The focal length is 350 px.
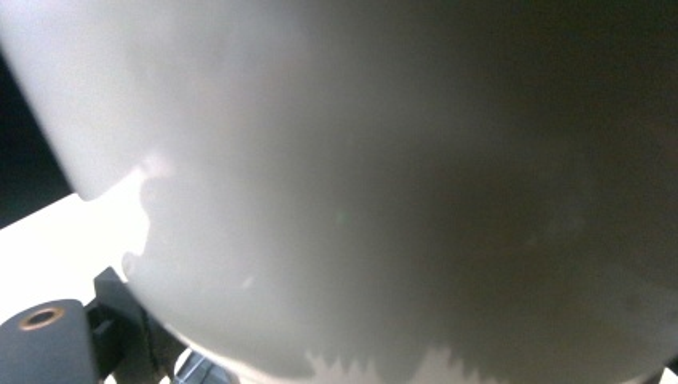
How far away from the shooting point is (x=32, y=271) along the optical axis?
1.094 feet

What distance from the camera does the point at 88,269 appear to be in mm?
337

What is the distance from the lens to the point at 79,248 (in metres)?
0.359

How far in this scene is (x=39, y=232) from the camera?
1.239 feet

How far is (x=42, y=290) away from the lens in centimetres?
31.5

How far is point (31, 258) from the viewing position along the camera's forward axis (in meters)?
0.346

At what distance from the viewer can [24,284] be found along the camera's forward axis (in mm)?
320
